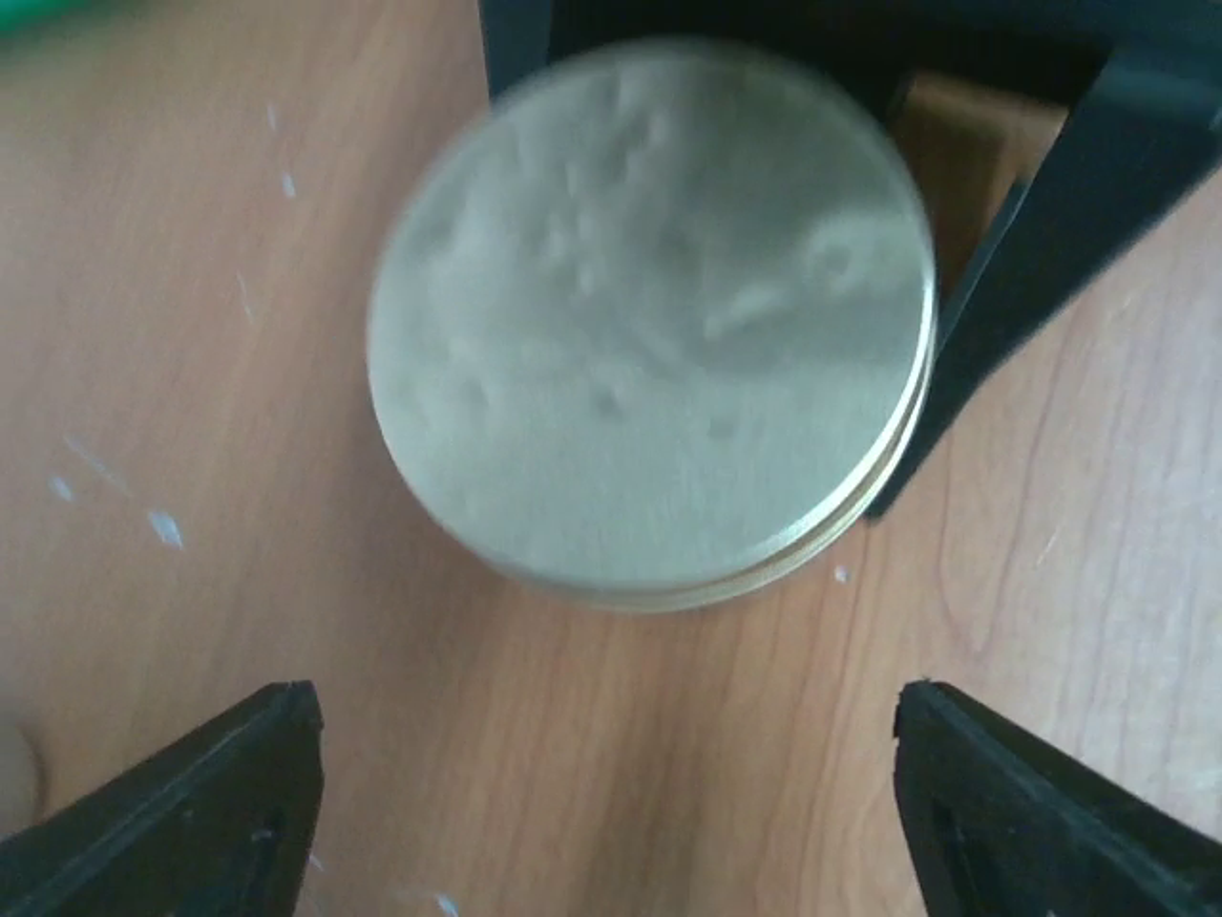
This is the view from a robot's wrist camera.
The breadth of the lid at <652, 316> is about 8.0 cm.
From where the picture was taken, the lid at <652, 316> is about 10.4 cm away.
